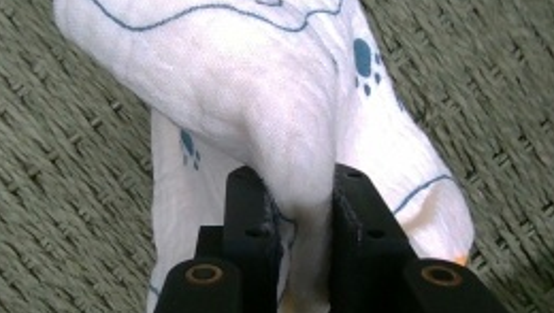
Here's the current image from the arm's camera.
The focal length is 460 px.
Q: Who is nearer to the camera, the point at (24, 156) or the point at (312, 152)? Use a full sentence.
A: Comparing the point at (24, 156) with the point at (312, 152), the nearer to the camera is the point at (312, 152).
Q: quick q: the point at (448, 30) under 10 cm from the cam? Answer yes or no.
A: no
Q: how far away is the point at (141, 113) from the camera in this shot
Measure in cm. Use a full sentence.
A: The depth of the point at (141, 113) is 16.9 cm.
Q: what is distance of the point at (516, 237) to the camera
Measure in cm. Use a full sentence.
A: The distance between the lens and the point at (516, 237) is 17.8 cm.
